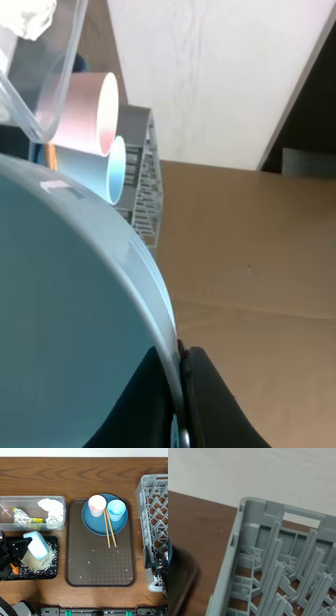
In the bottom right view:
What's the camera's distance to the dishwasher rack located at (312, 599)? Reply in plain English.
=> The z-distance from the camera to the dishwasher rack located at (312, 599) is 32.2 centimetres.
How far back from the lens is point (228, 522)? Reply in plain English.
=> Point (228, 522) has a depth from the camera of 53.9 centimetres.
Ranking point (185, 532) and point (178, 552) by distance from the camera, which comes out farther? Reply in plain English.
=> Of point (185, 532) and point (178, 552), the one with the larger depth is point (185, 532).
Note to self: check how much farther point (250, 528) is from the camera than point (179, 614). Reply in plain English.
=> With point (179, 614) set to zero depth, point (250, 528) sits at 12.2 centimetres.
